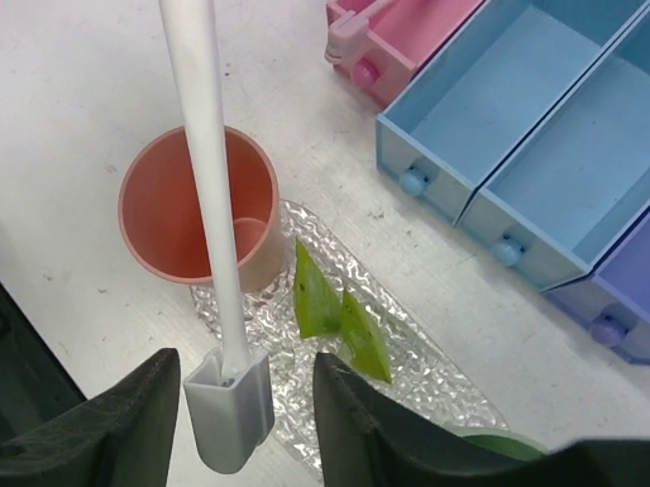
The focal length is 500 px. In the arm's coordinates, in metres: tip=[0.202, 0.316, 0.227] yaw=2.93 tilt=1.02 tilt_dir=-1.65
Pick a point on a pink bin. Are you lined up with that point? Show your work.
Pink bin: at (381, 46)
Going straight down, the gripper lands at: (244, 363)
Error right in the picture ≈ 0.053 m
Error up in the picture ≈ 0.197 m
Picture right, in the arm's axes = (cos(yaw), sin(yaw)) = (cos(2.93), sin(2.93)) = (-0.978, 0.210)
Picture up, in the arm's axes = (-sin(yaw), cos(yaw)) = (-0.210, -0.978)
Move = error right × picture right + error up × picture up = 0.053 × (-0.978, 0.210) + 0.197 × (-0.210, -0.978) = (-0.093, -0.182) m
New position = tip + move = (0.202, 0.316) + (-0.093, -0.182) = (0.109, 0.134) m
Distance to move = √((-0.093)² + (-0.182)²) = 0.204 m
Lined up (within 0.02 m)? 0.204 ≥ 0.02, so no
